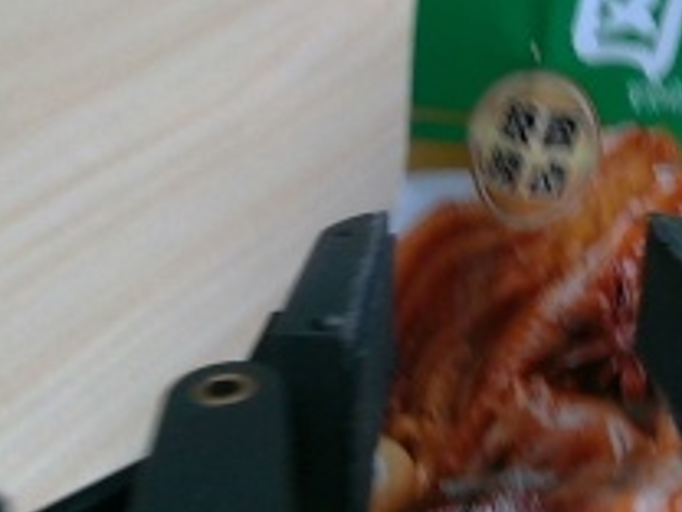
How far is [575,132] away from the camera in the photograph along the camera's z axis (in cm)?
13.5

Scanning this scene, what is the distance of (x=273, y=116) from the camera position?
0.862ft

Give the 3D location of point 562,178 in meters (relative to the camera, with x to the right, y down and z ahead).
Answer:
(0.044, -0.015, 0.137)

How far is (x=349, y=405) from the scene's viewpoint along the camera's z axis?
7.6 cm

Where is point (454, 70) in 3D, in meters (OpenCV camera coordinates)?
(0.022, -0.036, 0.137)

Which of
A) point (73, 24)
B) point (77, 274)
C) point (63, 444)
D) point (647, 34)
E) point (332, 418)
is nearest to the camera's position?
point (332, 418)

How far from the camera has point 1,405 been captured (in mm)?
204

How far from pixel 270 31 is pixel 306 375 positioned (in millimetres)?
240

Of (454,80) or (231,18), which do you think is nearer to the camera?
(454,80)

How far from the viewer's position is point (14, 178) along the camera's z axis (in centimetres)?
25.0

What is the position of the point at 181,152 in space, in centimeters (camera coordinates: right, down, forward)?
(-5.3, -3.6, 25.4)

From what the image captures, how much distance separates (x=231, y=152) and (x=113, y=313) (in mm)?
68

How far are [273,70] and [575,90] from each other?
0.539 feet

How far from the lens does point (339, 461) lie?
7.7cm

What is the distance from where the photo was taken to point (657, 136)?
0.14 metres

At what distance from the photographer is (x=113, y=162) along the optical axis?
0.829ft

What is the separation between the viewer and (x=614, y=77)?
0.13 meters

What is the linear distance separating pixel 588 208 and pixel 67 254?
162mm

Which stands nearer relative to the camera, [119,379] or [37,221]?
[119,379]

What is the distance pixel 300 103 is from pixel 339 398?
8.03 inches

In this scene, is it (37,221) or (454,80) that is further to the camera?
(37,221)

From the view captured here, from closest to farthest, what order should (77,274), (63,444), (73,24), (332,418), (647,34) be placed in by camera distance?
1. (332,418)
2. (647,34)
3. (63,444)
4. (77,274)
5. (73,24)

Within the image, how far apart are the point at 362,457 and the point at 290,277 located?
0.14 m
